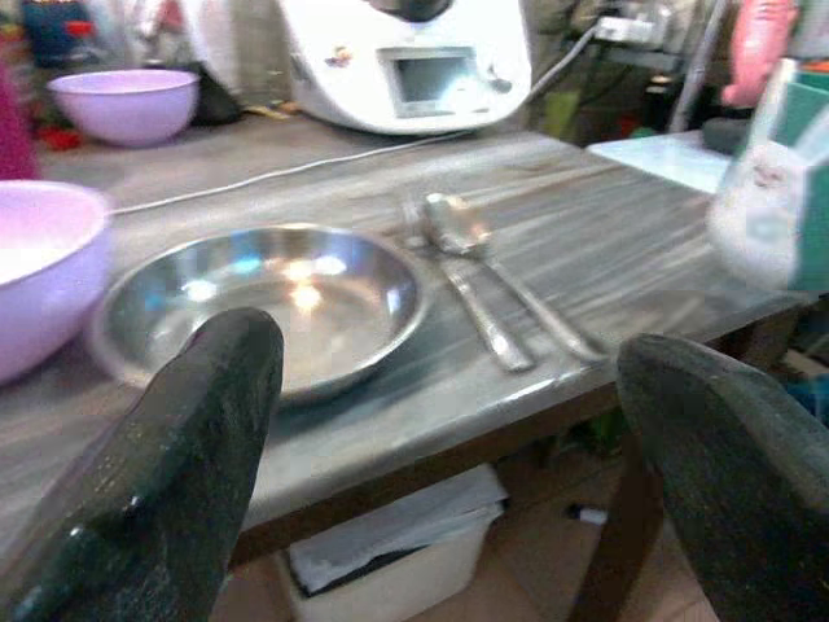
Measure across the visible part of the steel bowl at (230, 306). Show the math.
Actual size ≈ 15.2 cm
Edge pixels: (108, 293), (417, 326)
Size in pixels = √((417 − 108)² + (326 − 293)²) = 311 px
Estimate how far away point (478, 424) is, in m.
0.248
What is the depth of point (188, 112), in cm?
58.9
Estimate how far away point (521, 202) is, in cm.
46.5
